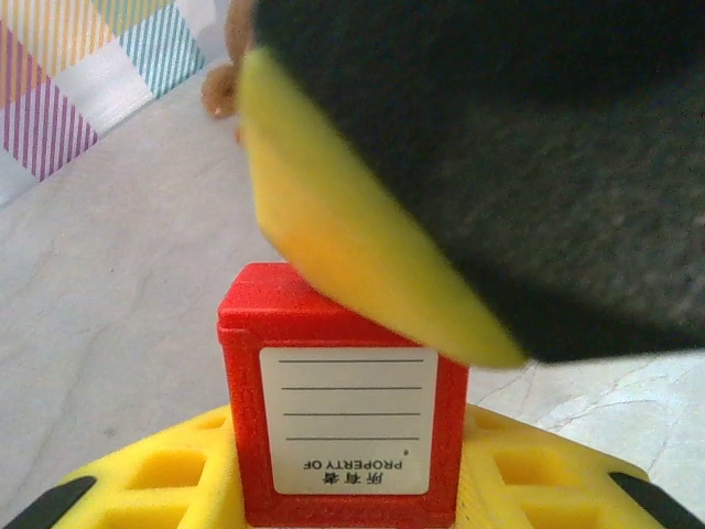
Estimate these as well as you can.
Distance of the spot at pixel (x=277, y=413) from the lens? 67 millimetres.
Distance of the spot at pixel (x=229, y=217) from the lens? 392 millimetres.
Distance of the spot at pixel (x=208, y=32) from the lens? 579 millimetres.
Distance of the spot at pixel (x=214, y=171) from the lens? 439 millimetres.
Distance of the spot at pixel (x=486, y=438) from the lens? 74 millimetres.
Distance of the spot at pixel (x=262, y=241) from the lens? 364 millimetres.
